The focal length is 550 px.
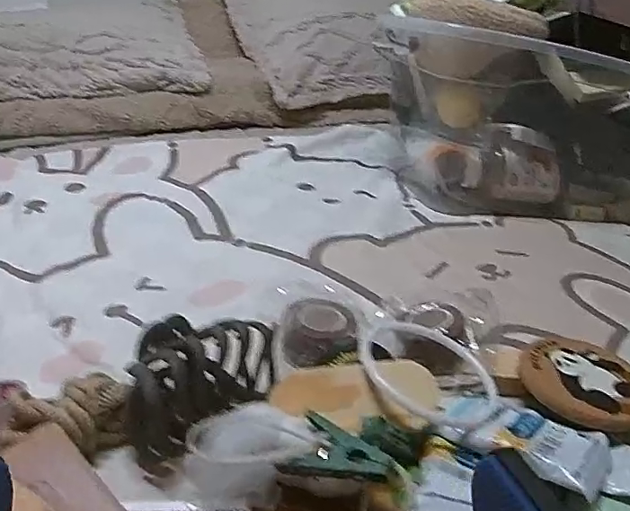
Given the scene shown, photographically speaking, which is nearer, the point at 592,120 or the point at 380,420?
the point at 380,420

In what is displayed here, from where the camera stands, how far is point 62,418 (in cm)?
23.5

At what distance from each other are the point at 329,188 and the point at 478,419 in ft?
1.299

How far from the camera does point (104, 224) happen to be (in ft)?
1.635

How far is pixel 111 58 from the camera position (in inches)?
31.37

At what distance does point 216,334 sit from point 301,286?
0.167 meters

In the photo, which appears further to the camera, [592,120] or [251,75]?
[251,75]

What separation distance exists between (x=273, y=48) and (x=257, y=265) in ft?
1.995

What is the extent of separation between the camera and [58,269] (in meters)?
0.423

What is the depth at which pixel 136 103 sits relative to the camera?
77.9 cm

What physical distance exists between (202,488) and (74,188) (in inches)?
17.60

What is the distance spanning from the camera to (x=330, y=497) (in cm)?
22.7

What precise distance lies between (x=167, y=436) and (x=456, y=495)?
0.439 ft

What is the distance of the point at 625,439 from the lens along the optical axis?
28.1 centimetres

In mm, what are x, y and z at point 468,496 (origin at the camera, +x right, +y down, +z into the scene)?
(70, 103, 218)

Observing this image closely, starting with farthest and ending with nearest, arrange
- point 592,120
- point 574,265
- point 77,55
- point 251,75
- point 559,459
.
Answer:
point 251,75 > point 77,55 > point 592,120 > point 574,265 > point 559,459

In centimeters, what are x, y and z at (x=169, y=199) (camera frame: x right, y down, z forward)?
(-14.8, -5.8, 55.0)

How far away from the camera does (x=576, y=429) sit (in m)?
0.276

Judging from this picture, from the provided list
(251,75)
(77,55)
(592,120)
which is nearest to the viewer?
(592,120)

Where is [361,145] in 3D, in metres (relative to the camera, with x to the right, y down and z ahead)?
(0.067, -0.154, 0.761)

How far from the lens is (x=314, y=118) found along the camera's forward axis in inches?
35.63

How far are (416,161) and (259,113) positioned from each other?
1.058 ft

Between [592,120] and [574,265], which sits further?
[592,120]
